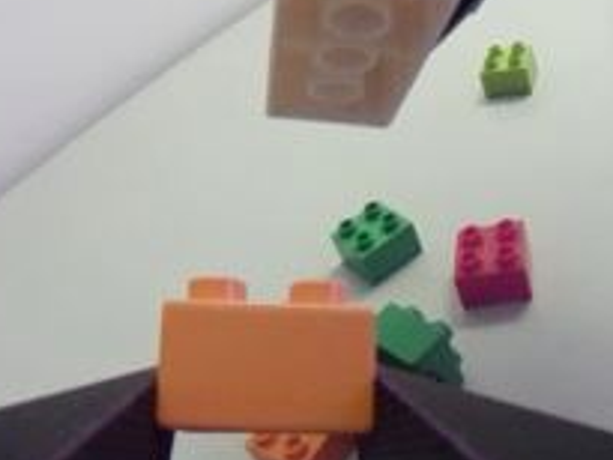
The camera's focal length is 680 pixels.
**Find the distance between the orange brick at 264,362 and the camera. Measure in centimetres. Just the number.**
10.6

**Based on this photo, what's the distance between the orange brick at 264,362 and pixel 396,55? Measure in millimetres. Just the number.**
62

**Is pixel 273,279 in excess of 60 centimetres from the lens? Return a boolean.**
False

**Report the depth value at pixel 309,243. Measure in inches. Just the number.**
14.8

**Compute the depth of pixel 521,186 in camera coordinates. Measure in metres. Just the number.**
0.340

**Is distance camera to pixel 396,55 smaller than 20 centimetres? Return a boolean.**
True

